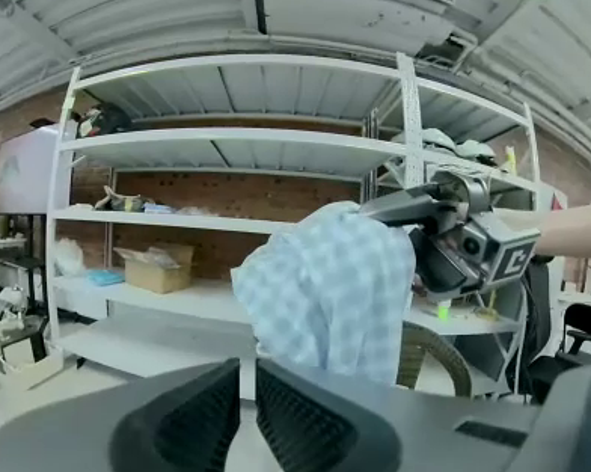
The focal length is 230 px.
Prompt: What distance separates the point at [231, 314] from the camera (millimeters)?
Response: 985

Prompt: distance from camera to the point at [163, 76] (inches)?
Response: 39.6

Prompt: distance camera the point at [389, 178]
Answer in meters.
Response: 1.567

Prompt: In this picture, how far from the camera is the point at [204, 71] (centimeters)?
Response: 103.1

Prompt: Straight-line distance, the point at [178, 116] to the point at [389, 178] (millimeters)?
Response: 1625

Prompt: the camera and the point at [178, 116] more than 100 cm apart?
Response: Yep.

